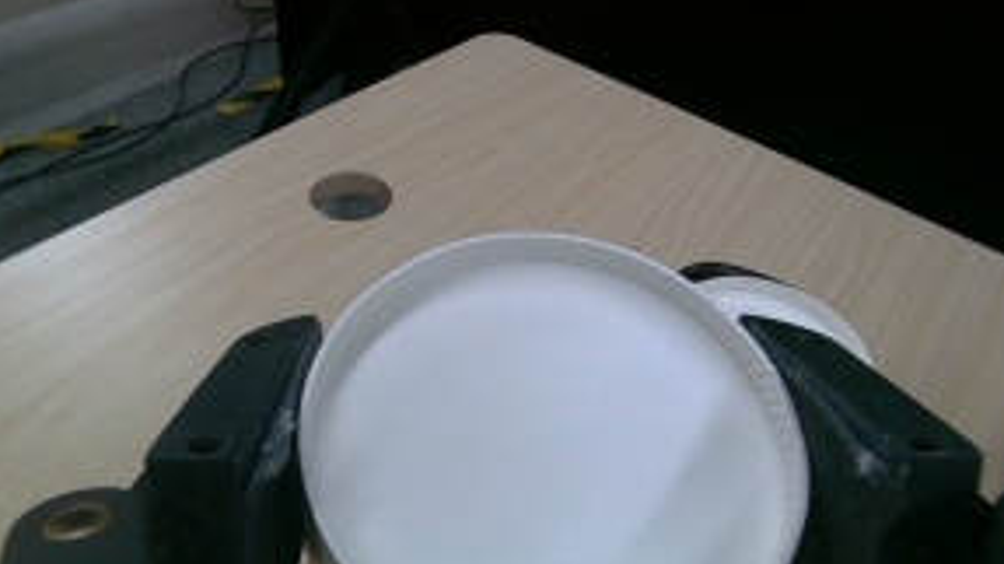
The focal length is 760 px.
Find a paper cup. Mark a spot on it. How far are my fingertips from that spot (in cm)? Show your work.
Where the fingertips would meet: pixel (520, 373), depth ≈ 11.4 cm
Paper cup: pixel (554, 450), depth ≈ 8.2 cm
Forward = object depth - fingertip depth = 8.2 - 11.4 = -3.2 cm
Right of the fingertips ≈ 0.1 cm
Down from the fingertips ≈ 0.6 cm
Total distance = √(forward² + right² + down²) = √((-3.2)² + 0.1² + 0.6²) = 3.3 cm
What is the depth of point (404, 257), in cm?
42.3
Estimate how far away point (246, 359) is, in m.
0.09
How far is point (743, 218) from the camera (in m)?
0.48
